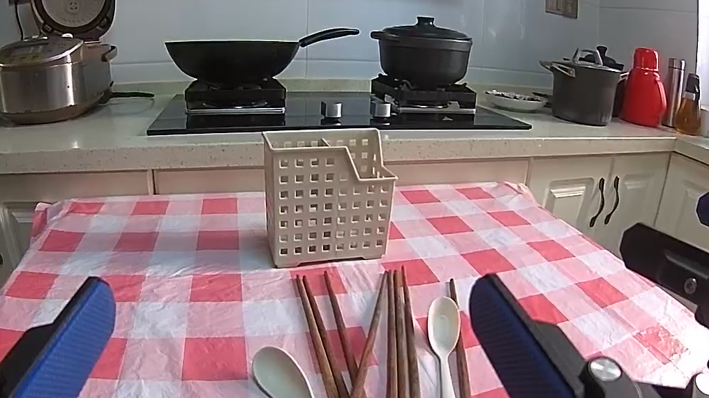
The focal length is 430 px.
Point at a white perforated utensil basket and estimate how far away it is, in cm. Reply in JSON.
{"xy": [327, 181], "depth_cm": 48.0}
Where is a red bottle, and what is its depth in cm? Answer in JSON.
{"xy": [645, 96], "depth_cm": 97.6}
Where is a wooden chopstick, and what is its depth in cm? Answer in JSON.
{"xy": [338, 319], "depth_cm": 40.2}
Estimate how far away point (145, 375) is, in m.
0.323
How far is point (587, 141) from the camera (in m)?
0.805
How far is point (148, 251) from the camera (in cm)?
53.2
